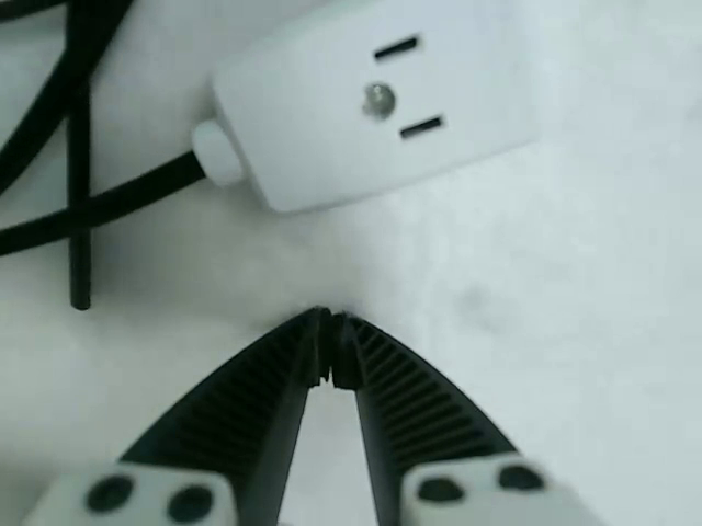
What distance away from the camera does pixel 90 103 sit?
0.103 m

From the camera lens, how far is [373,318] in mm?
121

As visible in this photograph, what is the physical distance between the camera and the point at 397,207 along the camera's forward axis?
0.109 metres

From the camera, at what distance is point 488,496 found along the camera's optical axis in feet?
0.225

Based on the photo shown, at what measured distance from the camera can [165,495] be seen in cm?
6.8

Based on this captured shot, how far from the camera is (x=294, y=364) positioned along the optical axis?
0.342 ft

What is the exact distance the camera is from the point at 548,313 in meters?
0.118

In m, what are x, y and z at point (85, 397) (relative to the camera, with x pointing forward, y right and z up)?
(0.137, -0.071, -0.039)

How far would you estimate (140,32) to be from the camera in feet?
0.318

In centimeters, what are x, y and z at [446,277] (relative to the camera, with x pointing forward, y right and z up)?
(11.6, 2.4, -0.5)

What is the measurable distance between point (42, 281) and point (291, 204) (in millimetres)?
74

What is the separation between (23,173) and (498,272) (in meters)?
0.109

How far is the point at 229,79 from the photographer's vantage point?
79 millimetres

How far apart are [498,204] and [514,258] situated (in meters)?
0.014

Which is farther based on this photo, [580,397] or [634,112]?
[580,397]

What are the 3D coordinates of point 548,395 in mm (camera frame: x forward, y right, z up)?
(129, 53, -36)

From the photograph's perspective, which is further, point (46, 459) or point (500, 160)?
point (46, 459)

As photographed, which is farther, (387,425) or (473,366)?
(473,366)

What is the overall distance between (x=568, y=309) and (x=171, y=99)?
3.93 inches

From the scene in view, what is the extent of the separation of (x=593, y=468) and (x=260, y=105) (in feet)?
0.431
